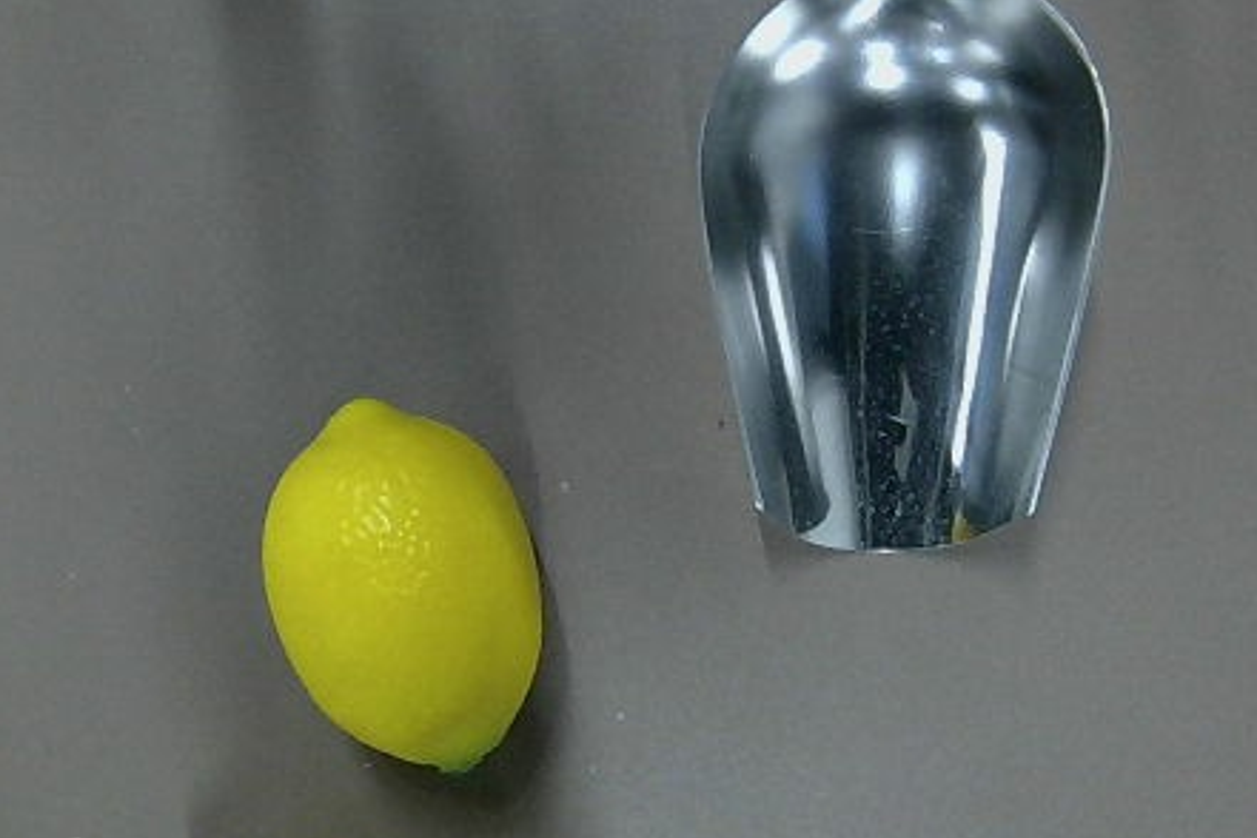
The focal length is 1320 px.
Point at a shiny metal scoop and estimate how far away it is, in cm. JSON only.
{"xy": [907, 263], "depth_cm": 32.3}
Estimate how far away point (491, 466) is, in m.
0.328
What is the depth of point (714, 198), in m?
0.327
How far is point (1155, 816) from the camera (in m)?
0.342
